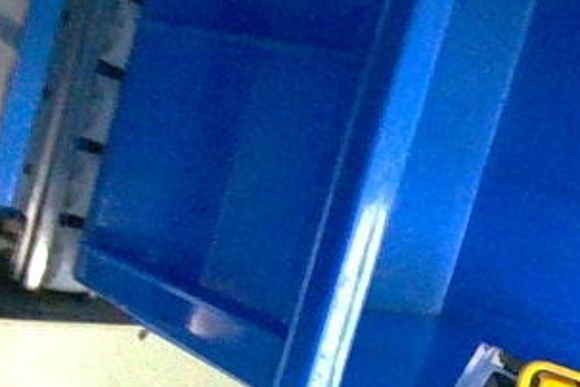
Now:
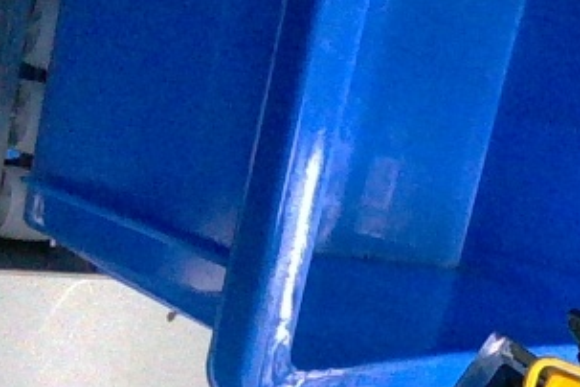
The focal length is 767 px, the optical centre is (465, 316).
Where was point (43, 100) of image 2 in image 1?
[97, 170]
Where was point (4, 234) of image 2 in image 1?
[52, 286]
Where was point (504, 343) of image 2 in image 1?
moved
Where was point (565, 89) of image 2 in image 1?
[546, 159]
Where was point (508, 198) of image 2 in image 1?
[489, 254]
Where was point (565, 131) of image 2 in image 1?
[544, 197]
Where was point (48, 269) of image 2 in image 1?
[91, 317]
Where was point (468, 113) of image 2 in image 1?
[457, 177]
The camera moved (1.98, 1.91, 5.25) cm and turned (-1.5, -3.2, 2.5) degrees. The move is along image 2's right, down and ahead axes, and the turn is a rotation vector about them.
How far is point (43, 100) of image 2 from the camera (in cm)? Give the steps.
In image 1: (97, 170)
Lens distortion: small
Without the rotation = (97, 170) rotated by (1.5, 3.2, -2.5) degrees = (140, 168)
Parallax in x = 140 - 43 = 97 px
Pixels from centre = 140 - 465 = -325 px
Depth = (focal length * move right - pixels from centre * move ahead) / parallax = (767 * 1.98 - (-325) * 5.25) / 97 = (1518.66 - (-1706.25)) / 97 = 3224.91 / 97 = 33.2 cm
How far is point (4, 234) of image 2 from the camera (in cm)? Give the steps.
In image 1: (52, 286)
Lens distortion: small
Without the rotation = (52, 286) rotated by (1.5, 3.2, -2.5) degrees = (104, 284)
Parallax in x = 104 - 4 = 100 px
Pixels from centre = 104 - 465 = -361 px
Depth = (focal length * move right - pixels from centre * move ahead) / parallax = (767 * 1.98 - (-361) * 5.25) / 100 = (1518.66 - (-1895.25)) / 100 = 3413.91 / 100 = 34.1 cm
